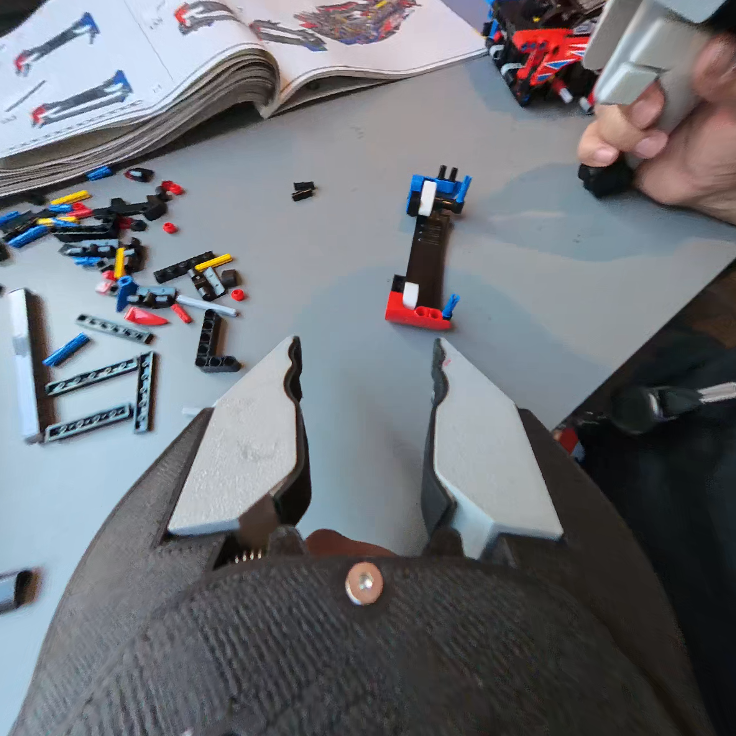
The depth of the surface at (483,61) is 32.4 cm.
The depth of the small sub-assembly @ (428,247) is 22.2 cm.
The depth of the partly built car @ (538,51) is 25.7 cm.
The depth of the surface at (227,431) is 8.3 cm.
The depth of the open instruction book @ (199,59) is 23.2 cm.
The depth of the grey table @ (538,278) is 21.8 cm.
